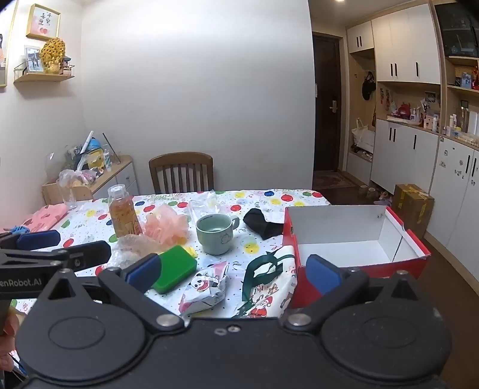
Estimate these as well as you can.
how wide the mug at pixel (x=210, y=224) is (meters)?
0.086m.
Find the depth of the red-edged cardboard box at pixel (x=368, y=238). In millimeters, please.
529mm.
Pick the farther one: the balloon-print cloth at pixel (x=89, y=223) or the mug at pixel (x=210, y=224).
The balloon-print cloth.
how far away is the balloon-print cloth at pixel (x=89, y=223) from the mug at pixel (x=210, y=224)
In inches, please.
19.8in.
